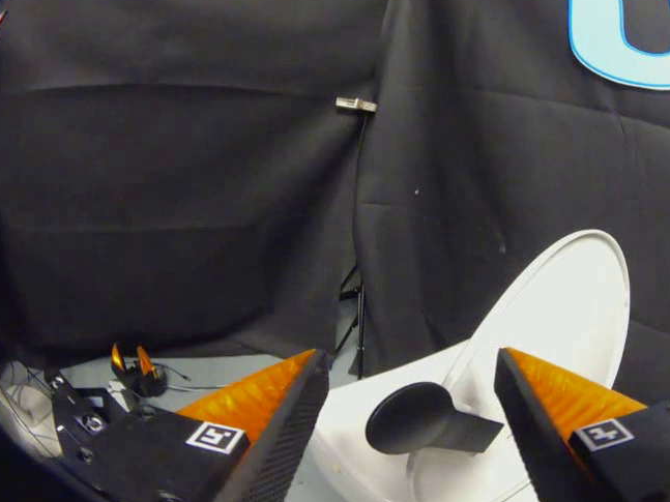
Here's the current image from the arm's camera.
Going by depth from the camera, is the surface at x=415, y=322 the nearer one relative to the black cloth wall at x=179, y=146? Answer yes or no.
no
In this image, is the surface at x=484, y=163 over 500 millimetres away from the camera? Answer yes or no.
yes
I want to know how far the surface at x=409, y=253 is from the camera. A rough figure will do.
Maybe 98 centimetres.
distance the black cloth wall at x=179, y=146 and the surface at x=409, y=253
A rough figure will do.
71 centimetres
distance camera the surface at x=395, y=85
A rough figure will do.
Estimated at 80 centimetres.
